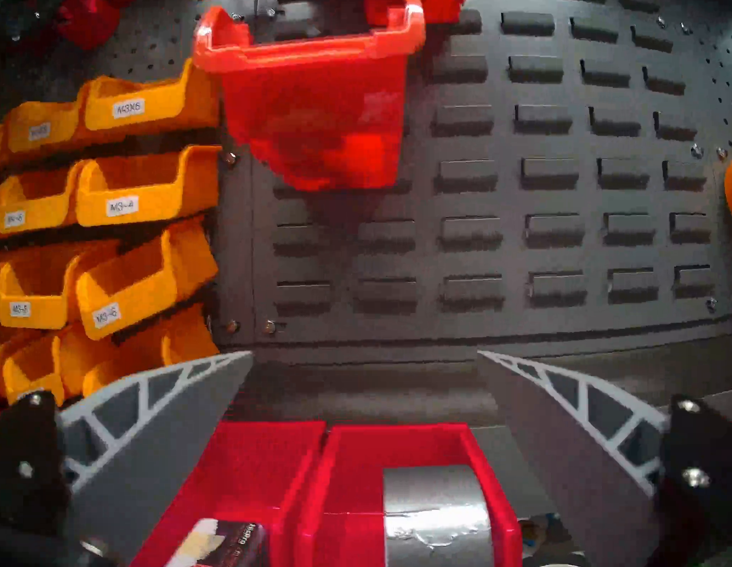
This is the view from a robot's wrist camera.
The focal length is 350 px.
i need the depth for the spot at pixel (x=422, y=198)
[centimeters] 29.2 centimeters
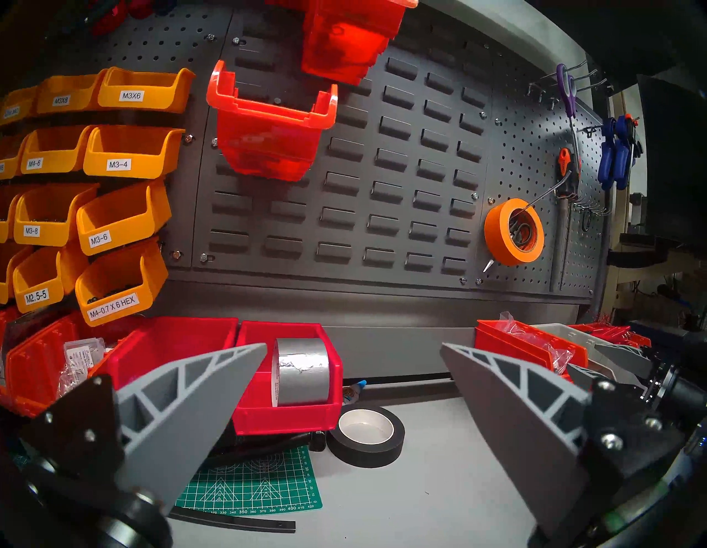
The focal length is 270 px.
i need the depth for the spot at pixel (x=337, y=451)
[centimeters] 33.3 centimeters
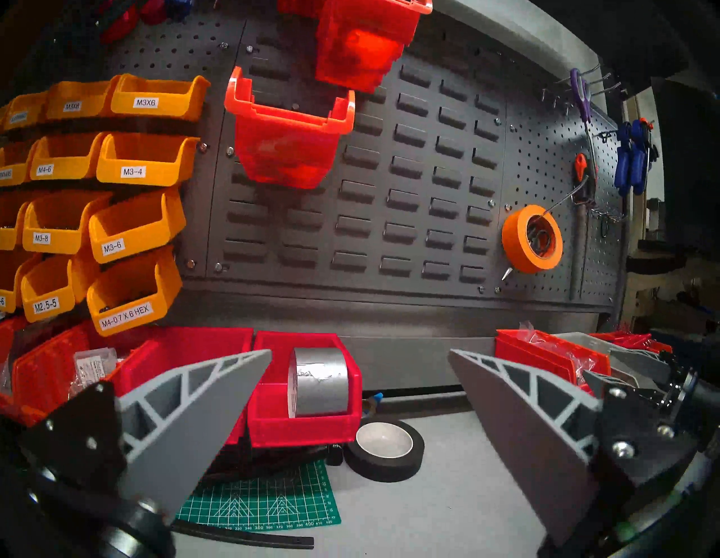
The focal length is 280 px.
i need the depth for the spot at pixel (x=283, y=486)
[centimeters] 28.4 centimeters
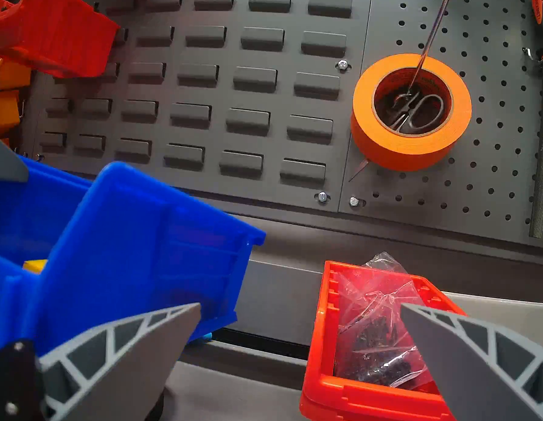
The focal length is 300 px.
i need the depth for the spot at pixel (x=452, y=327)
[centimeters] 7.4 centimeters
